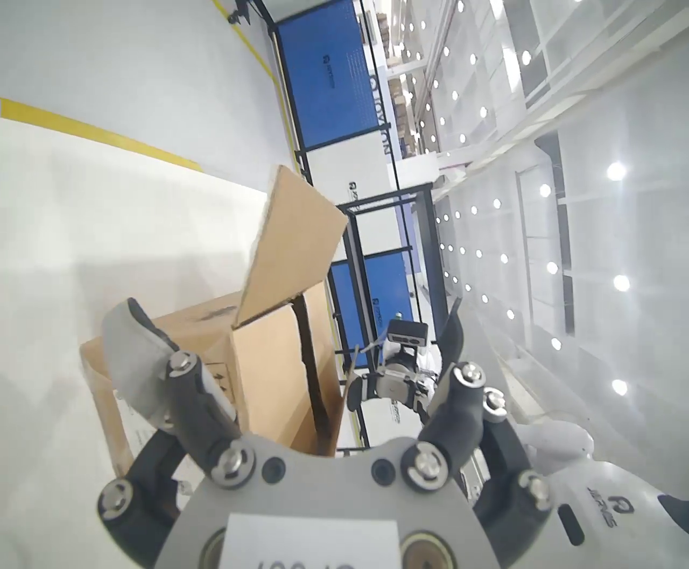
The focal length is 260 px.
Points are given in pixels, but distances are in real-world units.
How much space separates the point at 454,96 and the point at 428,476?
6.54 metres

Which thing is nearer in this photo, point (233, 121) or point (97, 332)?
point (97, 332)

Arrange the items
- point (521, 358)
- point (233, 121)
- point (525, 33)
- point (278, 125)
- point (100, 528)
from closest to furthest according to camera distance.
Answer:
point (100, 528) < point (233, 121) < point (278, 125) < point (525, 33) < point (521, 358)

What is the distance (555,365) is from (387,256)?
4.11 metres

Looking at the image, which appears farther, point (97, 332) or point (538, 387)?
point (538, 387)

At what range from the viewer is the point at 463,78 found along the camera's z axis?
4.62m

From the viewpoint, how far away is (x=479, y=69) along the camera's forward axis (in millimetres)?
4410

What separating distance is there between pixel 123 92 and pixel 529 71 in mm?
5246

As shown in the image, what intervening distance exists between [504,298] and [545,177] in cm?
243.9

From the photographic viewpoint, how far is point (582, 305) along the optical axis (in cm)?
408.0

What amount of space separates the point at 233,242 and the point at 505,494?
20.17 inches

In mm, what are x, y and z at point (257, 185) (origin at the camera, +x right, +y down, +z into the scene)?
(-556, -800, 1984)

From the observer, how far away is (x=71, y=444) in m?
0.20

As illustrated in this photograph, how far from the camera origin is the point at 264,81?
2448 mm

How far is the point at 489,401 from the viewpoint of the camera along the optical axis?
2.92 inches

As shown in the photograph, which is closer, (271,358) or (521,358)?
(271,358)

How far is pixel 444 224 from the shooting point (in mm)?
6095

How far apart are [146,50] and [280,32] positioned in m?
2.51

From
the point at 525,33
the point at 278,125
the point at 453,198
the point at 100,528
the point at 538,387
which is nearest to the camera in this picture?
the point at 100,528

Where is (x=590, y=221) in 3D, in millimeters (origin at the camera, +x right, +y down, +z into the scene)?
(3940, -1024, 3643)

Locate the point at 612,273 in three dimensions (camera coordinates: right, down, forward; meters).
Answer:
(4.119, -0.227, 3.463)

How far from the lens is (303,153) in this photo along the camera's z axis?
302.6 cm

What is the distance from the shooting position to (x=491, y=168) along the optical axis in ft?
17.11
